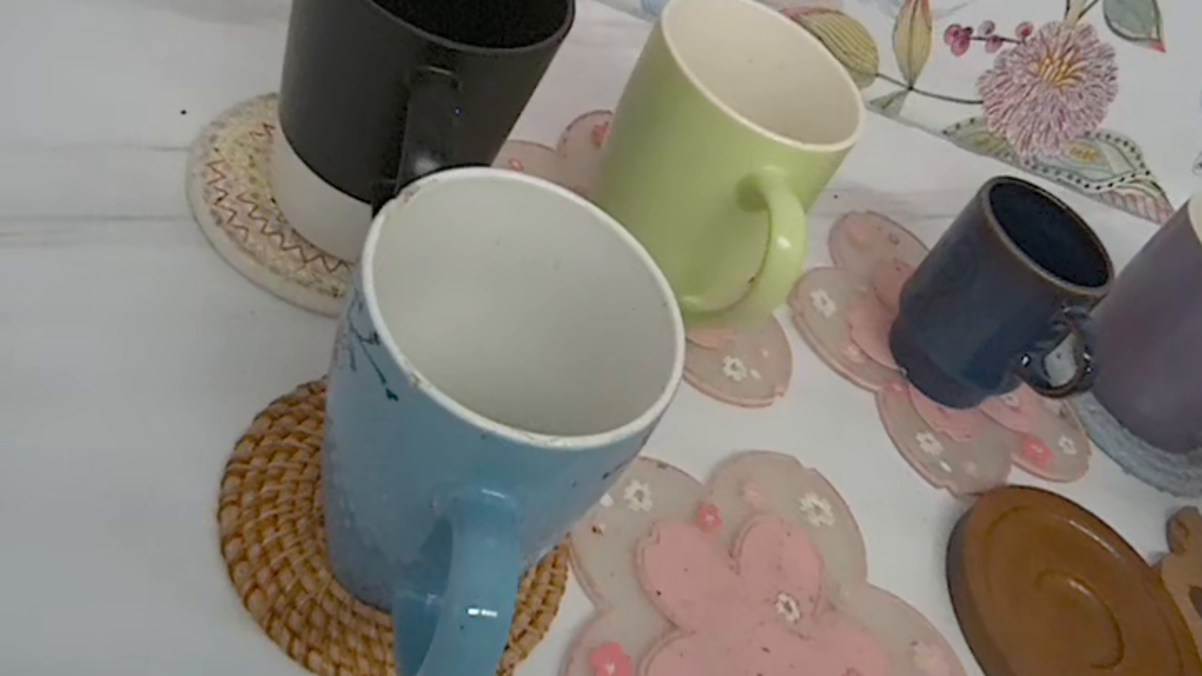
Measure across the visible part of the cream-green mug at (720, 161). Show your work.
Actual span: about 7.5 cm
Edges: (615, 118), (815, 200)
Span in pixels = sqrt((815 - 615)^2 + (200 - 118)^2) = 216 px
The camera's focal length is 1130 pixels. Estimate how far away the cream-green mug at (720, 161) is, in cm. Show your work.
Depth = focal length * actual span / span in pixels = 1130 * 7.5 / 216 = 39.2 cm
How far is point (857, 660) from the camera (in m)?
0.384
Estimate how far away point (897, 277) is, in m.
0.548
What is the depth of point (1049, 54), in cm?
69.1
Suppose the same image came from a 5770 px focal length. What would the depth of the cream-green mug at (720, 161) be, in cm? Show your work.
Depth = focal length * actual span / span in pixels = 5770 * 7.5 / 216 = 200.3 cm
